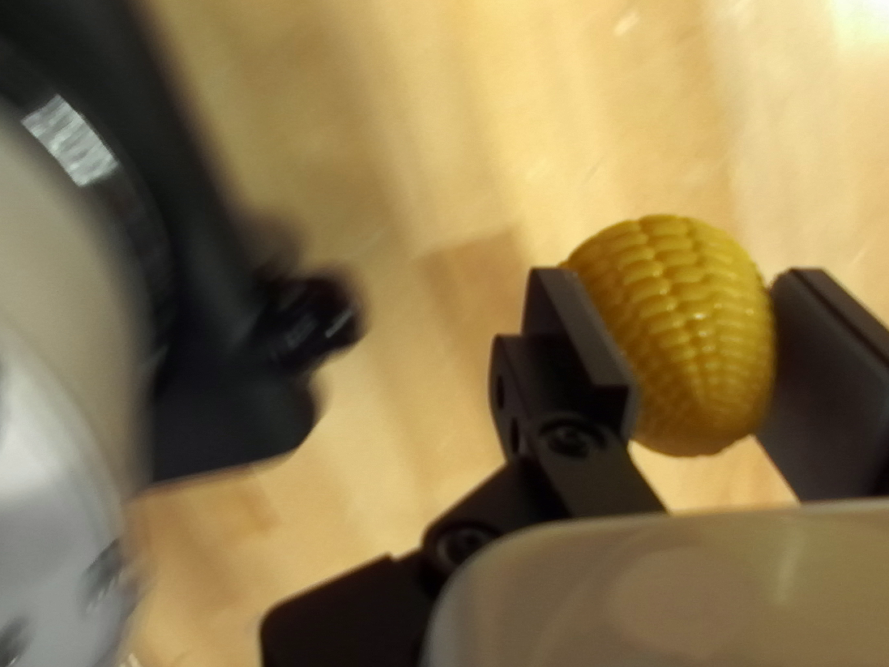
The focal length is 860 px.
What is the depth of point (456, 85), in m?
0.267
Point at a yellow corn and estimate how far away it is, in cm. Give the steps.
Position in the image: (685, 324)
Edges: (638, 218), (733, 443)
Size in the image = √((733 - 638)² + (443 - 218)²) = 244 px
True size ≈ 4.4 cm
Depth = focal length · true size / size in the image = 860 · 4.4 / 244 = 15.5 cm
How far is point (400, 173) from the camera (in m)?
0.286
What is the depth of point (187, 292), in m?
0.248
